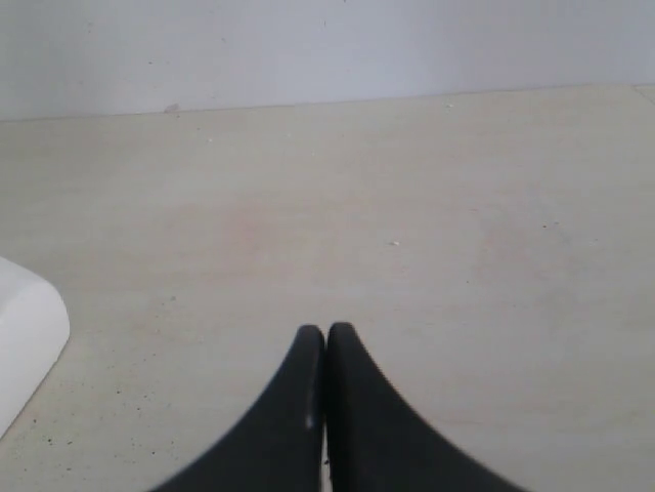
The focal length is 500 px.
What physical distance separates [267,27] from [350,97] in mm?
140

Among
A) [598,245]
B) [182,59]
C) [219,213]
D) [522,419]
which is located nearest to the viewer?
[522,419]

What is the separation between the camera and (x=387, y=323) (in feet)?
1.20

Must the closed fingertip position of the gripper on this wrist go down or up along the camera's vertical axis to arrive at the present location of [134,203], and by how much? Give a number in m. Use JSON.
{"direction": "up", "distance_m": 0.053}

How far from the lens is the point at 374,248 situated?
1.432 feet

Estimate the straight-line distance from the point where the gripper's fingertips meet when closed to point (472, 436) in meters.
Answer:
0.21

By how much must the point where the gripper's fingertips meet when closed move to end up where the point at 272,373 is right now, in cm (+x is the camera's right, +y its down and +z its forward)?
(-3.5, 6.8, 21.8)

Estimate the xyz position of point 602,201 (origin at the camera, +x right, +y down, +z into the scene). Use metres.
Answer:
(0.256, -0.021, 0.471)

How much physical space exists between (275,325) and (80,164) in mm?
363

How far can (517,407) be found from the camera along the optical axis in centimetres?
30.7

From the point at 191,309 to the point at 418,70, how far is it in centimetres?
43.6

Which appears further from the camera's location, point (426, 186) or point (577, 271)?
point (426, 186)

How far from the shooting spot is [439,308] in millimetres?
376

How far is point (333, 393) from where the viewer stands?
94 millimetres

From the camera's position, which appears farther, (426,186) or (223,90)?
(223,90)

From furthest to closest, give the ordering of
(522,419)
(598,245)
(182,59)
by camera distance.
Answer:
1. (182,59)
2. (598,245)
3. (522,419)

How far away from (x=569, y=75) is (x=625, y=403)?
487 mm

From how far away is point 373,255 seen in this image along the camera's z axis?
1.408 ft

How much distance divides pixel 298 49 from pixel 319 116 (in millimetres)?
86

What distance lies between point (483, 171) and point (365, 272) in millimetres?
197

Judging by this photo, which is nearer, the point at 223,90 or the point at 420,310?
the point at 420,310

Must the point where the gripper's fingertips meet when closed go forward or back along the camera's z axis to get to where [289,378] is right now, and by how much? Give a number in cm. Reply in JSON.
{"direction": "back", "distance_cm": 3.1}

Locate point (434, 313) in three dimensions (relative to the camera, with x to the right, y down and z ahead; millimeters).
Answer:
(80, 65, 372)

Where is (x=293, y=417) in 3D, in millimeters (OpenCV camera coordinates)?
(-5, 29, 77)

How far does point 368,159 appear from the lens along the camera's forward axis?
56.2 cm

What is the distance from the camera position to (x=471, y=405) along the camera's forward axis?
31.1 centimetres

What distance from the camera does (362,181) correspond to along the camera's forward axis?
52.4 centimetres
